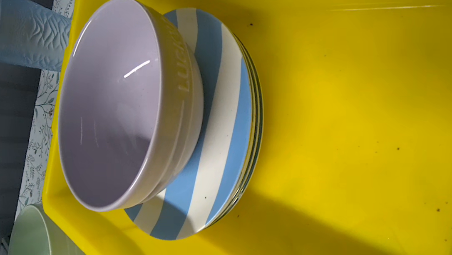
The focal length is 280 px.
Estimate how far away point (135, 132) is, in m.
0.281
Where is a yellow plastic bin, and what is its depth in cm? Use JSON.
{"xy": [410, 3], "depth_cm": 18.8}
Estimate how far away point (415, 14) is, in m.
0.189
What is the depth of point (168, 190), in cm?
26.2
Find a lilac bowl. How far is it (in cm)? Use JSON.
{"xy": [130, 105], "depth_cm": 28.0}
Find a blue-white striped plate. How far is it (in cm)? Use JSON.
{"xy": [207, 187], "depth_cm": 23.3}
